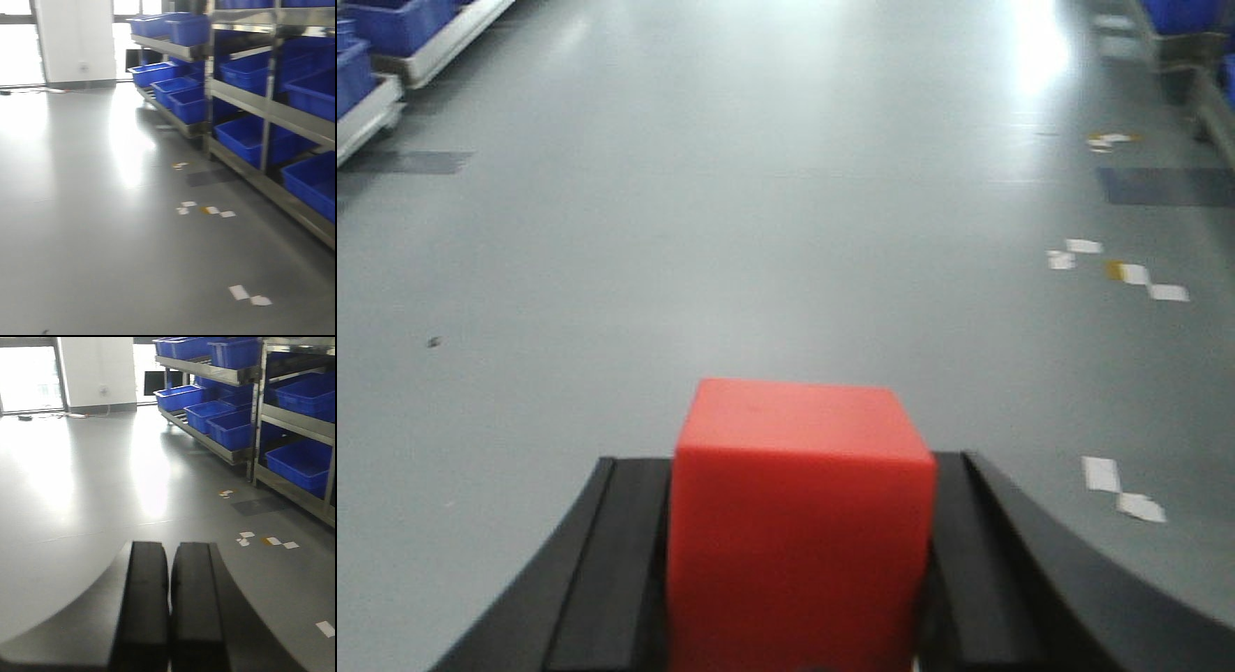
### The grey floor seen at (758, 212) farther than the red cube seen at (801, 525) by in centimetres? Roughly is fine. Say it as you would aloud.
One hundred seventy-six centimetres

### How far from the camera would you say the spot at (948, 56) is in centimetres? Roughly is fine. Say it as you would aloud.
Two hundred forty-seven centimetres

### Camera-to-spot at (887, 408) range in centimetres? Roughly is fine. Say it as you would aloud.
Twelve centimetres

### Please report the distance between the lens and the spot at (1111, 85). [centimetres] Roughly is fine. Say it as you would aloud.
Two hundred twenty-three centimetres

